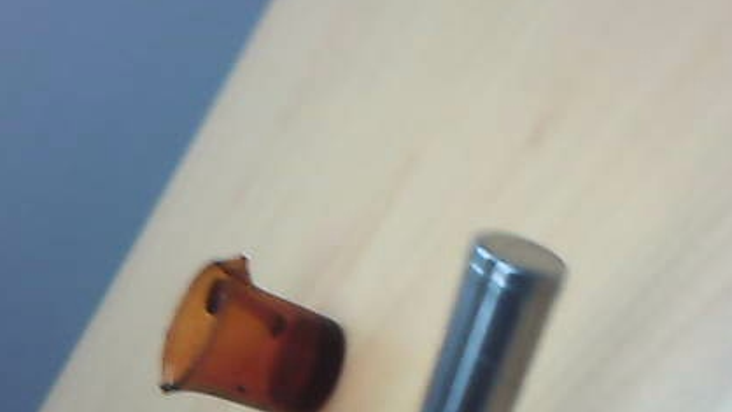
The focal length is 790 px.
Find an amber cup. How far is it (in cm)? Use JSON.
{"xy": [253, 342], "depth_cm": 32.9}
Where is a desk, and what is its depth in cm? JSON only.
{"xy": [722, 172], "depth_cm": 22.0}
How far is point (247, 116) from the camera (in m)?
0.613
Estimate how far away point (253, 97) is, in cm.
61.7
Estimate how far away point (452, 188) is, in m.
0.331
